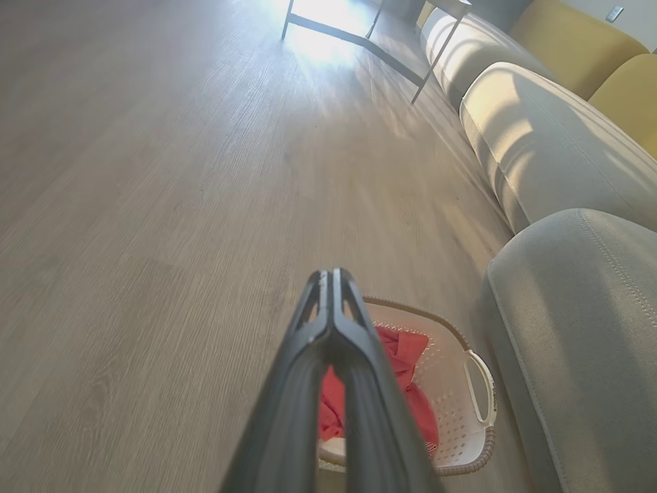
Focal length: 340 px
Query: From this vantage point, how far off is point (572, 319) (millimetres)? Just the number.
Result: 532
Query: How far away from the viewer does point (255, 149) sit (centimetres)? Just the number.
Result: 94.2
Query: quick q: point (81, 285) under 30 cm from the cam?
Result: no
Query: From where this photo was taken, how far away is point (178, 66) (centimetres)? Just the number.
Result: 109.3
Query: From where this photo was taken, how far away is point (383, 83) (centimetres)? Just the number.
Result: 167.6
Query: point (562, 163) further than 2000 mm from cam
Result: no
